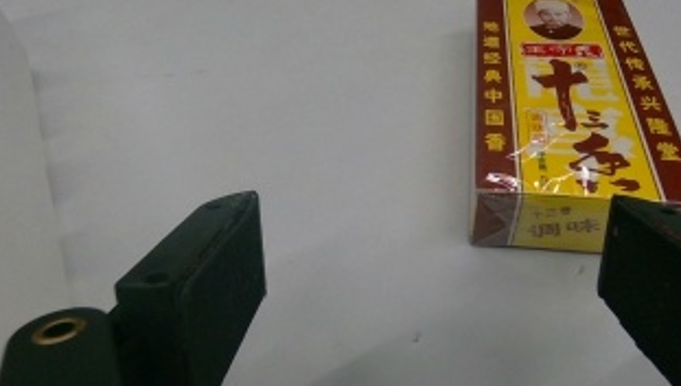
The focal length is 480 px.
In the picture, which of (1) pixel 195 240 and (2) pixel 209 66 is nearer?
(1) pixel 195 240

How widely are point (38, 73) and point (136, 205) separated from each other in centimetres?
11.0

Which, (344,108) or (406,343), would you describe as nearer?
(406,343)

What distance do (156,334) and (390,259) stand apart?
82 millimetres

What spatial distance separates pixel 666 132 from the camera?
127mm

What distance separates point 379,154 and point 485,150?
0.151 feet

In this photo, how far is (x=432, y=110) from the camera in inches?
7.14

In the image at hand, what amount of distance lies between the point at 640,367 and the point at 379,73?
0.470ft

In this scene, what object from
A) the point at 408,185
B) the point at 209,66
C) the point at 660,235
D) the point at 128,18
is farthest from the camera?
the point at 128,18

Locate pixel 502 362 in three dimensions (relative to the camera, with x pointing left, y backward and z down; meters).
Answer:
(-0.040, -0.114, 0.042)

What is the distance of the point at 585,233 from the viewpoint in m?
0.12

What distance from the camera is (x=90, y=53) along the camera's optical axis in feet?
0.77

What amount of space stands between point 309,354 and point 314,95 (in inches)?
4.31

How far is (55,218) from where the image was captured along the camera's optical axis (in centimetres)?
16.5

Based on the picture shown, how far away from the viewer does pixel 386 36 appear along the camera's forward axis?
0.726 ft

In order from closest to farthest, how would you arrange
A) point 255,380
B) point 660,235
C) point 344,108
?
1. point 660,235
2. point 255,380
3. point 344,108

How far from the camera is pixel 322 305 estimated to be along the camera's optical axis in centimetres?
13.1

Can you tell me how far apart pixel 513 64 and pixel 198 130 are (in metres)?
0.12

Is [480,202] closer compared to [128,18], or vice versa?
[480,202]

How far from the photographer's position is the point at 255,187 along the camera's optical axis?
0.16m

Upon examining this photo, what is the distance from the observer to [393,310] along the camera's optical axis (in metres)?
0.13

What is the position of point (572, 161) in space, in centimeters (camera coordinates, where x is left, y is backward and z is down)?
(-6.3, -12.4, -0.9)

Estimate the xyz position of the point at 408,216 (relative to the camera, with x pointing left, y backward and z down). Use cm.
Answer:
(-2.2, -14.8, 0.7)
